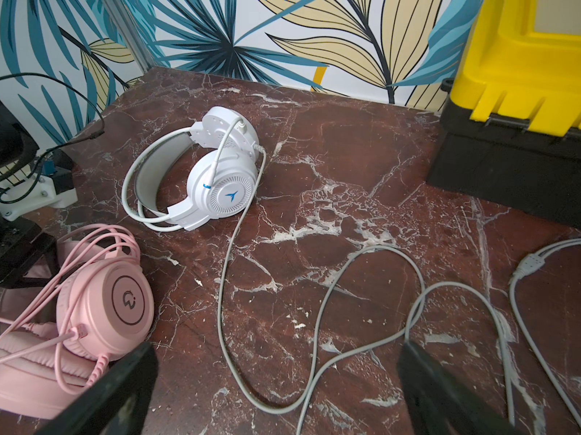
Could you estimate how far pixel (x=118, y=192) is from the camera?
Somewhere near 41.9 cm.
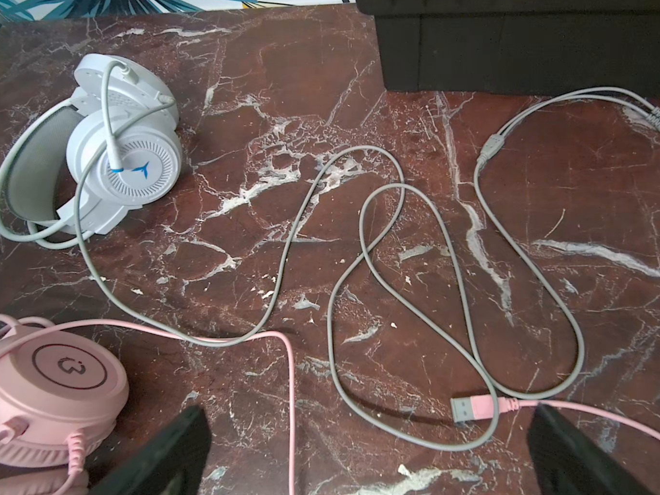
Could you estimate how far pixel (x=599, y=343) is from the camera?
Somewhere near 24.0 cm.
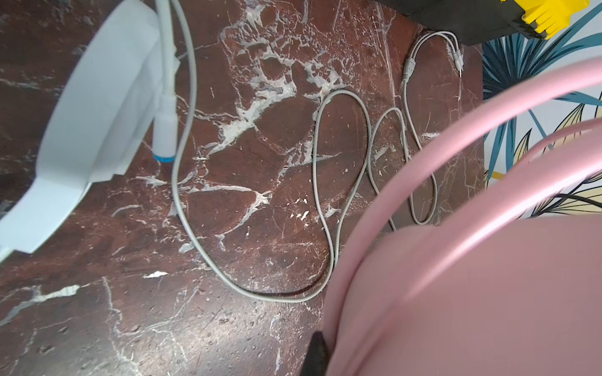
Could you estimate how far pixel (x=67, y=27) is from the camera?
Somewhere near 19.7 cm.
